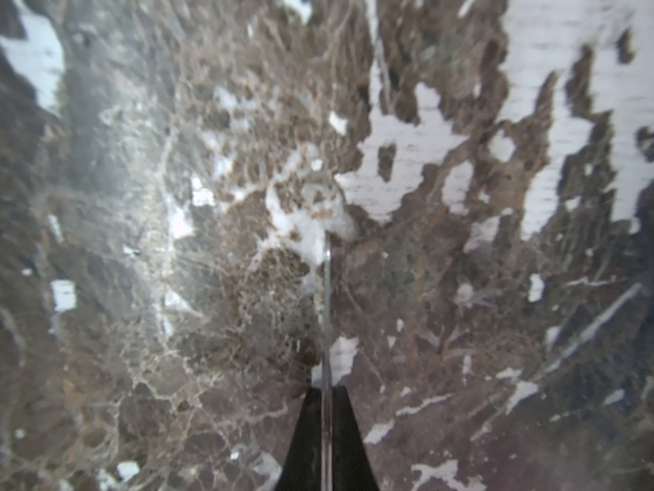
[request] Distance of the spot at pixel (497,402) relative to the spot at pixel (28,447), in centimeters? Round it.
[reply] 17
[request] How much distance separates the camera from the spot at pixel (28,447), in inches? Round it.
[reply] 3
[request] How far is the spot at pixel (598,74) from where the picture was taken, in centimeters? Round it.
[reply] 9
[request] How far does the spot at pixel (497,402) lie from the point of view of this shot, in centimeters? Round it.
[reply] 12
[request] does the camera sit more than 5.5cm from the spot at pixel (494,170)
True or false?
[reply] True.
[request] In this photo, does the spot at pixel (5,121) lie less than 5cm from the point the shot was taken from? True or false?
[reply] False.
